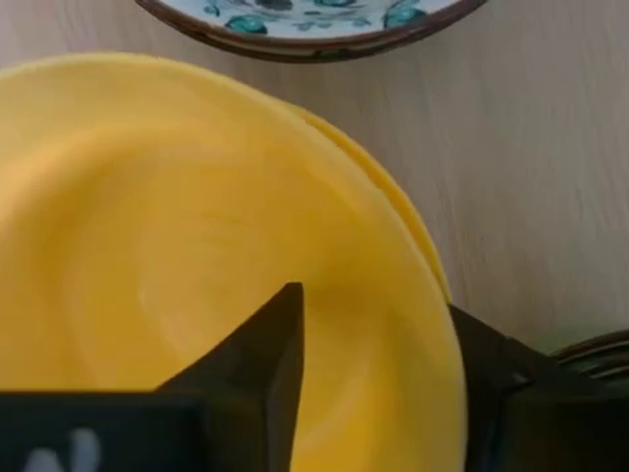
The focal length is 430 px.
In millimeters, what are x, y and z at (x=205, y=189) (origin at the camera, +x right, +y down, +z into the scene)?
(-31, -13, 121)

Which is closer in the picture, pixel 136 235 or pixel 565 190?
pixel 136 235

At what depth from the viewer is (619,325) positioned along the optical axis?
16.7 centimetres

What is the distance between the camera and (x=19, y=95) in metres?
0.092

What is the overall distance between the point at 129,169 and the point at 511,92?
0.134 m

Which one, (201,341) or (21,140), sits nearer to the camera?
(21,140)

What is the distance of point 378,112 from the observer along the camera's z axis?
0.159 m

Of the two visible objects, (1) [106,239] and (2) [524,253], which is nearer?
(1) [106,239]

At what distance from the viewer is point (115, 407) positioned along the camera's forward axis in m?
0.035

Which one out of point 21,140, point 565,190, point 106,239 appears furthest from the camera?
point 565,190

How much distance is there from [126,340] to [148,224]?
3.8 cm

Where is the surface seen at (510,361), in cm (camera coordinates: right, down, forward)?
(3.0, 1.9, 6.7)

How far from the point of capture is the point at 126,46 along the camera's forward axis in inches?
6.23

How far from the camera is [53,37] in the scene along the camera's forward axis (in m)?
0.162

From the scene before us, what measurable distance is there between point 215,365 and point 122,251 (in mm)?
80

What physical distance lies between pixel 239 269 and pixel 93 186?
0.047 m

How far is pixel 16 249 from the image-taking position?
0.115 metres

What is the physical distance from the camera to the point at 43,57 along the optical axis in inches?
6.40

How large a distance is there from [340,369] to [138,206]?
0.244 feet

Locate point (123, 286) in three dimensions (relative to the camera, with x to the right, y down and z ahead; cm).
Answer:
(-5.9, 1.6, 13.1)

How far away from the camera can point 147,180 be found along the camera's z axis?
12.0 cm

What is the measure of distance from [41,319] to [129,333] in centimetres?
2.5

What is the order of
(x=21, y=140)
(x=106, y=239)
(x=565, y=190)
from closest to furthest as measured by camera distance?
(x=21, y=140)
(x=106, y=239)
(x=565, y=190)
